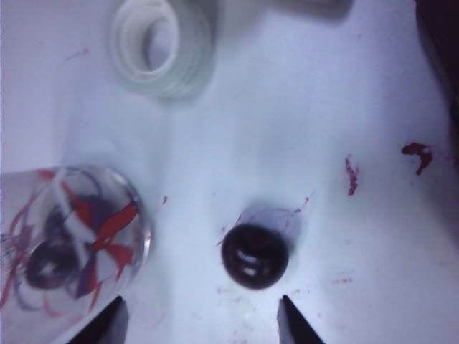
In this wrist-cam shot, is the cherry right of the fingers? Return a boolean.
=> true
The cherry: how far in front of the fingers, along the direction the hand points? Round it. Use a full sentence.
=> The along-axis distance from the fingertips to the cherry works out to 3 cm.
